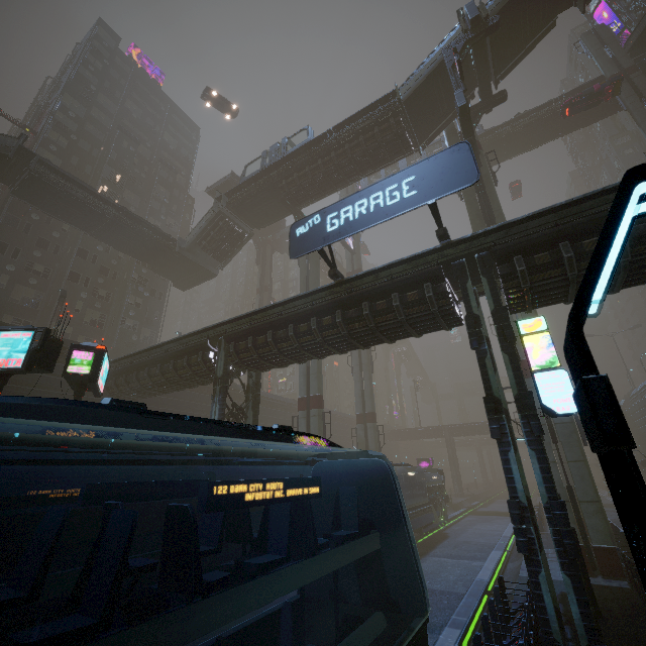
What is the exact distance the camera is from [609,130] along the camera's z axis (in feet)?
199

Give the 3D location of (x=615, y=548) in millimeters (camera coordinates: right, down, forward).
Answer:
(12962, 10007, 14328)

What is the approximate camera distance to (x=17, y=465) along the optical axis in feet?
24.2

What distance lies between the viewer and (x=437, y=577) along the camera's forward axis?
18.6 m

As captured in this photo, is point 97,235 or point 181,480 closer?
point 181,480

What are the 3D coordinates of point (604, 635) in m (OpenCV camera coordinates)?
(8.28, 9.20, 9.52)

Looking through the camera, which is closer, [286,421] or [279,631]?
[279,631]

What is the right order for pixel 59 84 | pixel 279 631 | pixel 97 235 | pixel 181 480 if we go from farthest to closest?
pixel 59 84 > pixel 97 235 > pixel 279 631 > pixel 181 480

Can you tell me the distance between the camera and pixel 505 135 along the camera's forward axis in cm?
3931

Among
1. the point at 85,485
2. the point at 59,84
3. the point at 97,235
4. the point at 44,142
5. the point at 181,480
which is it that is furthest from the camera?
the point at 59,84

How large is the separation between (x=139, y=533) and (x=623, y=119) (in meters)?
86.4

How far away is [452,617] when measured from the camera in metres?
11.8

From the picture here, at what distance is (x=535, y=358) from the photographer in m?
10.4

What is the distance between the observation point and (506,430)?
1002 centimetres

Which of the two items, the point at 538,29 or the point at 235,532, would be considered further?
the point at 538,29

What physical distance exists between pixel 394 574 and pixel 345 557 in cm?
241

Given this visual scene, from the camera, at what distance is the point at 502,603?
966 cm

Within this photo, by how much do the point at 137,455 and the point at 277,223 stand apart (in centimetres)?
3740

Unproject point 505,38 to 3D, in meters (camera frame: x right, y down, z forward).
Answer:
(13.33, -20.80, 23.64)

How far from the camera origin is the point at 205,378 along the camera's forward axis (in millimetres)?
20453

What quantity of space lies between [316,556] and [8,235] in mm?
40304

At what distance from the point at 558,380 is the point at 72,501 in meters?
14.3

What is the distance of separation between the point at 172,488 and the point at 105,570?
97.9 inches
